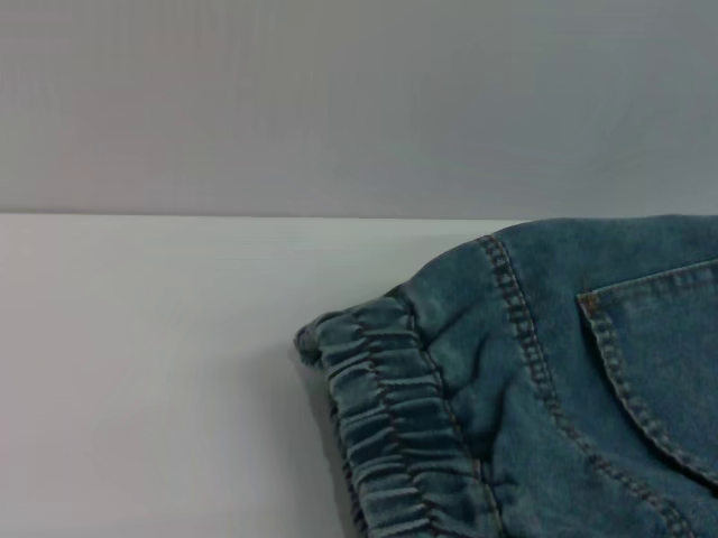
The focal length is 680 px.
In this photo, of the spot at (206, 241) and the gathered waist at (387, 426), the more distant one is the spot at (206, 241).
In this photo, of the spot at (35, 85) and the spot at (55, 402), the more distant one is the spot at (35, 85).
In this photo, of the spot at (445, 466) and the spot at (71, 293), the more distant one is the spot at (71, 293).
